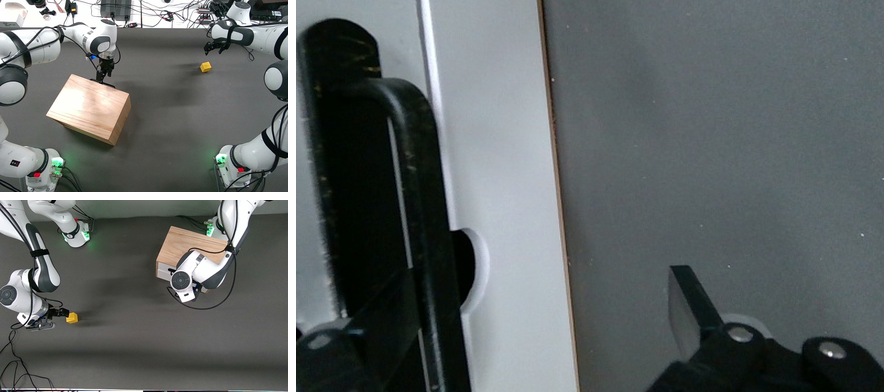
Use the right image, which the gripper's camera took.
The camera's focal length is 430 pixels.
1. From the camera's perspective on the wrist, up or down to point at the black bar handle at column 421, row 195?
Up
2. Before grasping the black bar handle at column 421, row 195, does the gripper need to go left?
Yes
